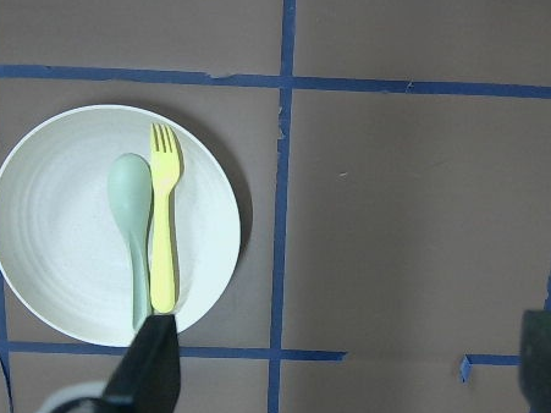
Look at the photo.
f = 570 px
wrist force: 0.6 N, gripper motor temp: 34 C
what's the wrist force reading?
The wrist force reads 0.6 N.

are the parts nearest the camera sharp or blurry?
Somewhat blurry

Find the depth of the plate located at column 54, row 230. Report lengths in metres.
0.49 m

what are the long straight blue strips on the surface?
Blue tape

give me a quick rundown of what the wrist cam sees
A white plate sits on a brown surface marked off with blue tape lines, with a yellow fork and a pale green spoon lying side by side on it. Dark gripper fingers show at the bottom and right edges. Most of the surface to the right of the plate is empty.

